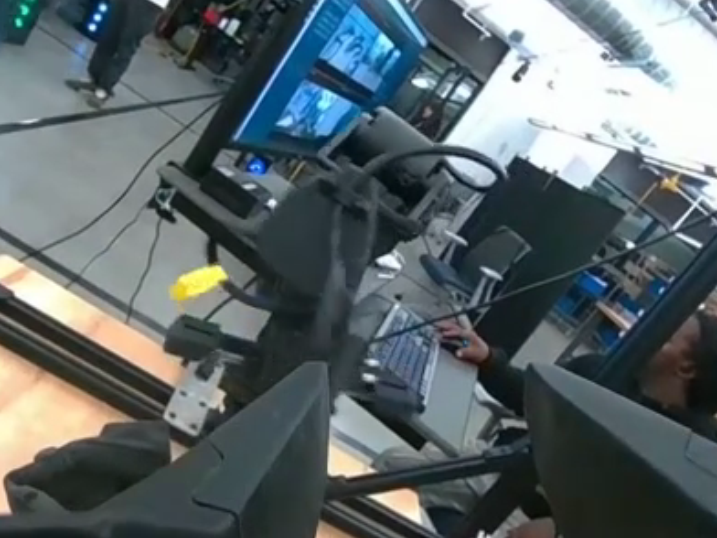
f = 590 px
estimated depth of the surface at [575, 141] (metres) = 5.07
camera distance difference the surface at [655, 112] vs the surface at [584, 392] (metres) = 4.74
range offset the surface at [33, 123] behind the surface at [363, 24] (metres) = 2.38
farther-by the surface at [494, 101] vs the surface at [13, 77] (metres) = 1.11
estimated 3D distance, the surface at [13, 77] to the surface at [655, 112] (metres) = 4.82
